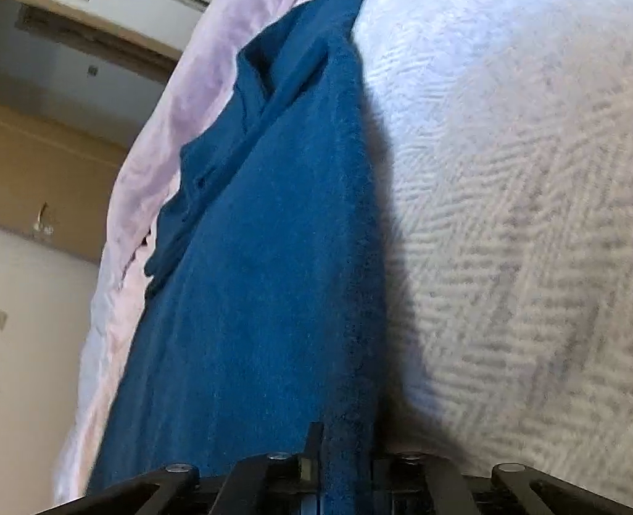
**How much farther off is the spot at pixel 33,157 than the spot at pixel 422,440 (inches)? Reply in plain English.**
By about 77.7 in.

**What's the range from the camera to the spot at pixel 412,218 (inches)? Reply in plain English.**
Somewhere near 7.2 in.

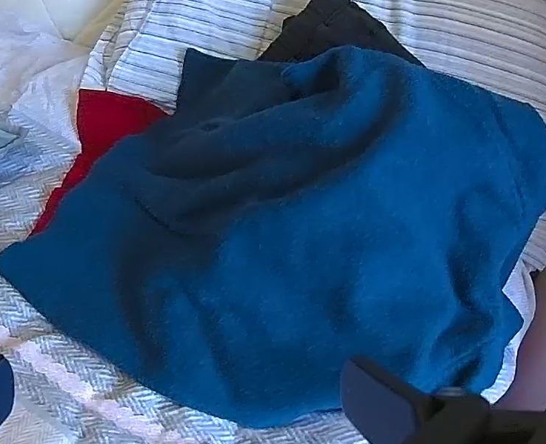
**How much farther off is the spot at pixel 183,40 than the spot at pixel 82,419 (inches)? Reply in plain English.**
By about 9.9 in.

**What's the range from the camera to the spot at pixel 22,86 (inches)? Reply in plain English.**
Somewhere near 30.9 in.

